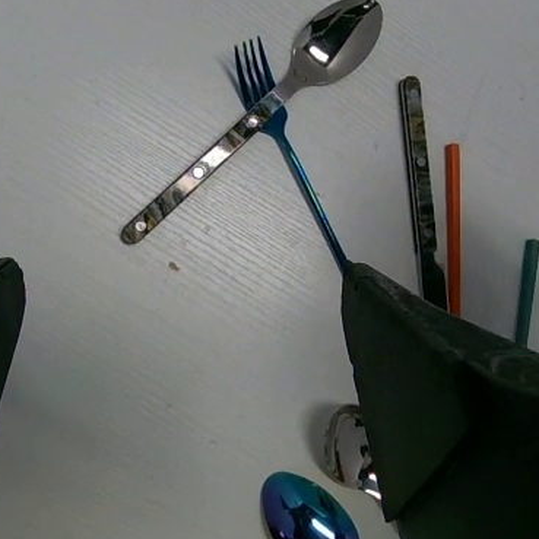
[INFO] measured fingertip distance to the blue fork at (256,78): 23.5 cm.
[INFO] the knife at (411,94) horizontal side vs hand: Right.
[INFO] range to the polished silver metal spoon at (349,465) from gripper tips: 23.8 cm.
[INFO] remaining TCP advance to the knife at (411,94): 21.6 cm.
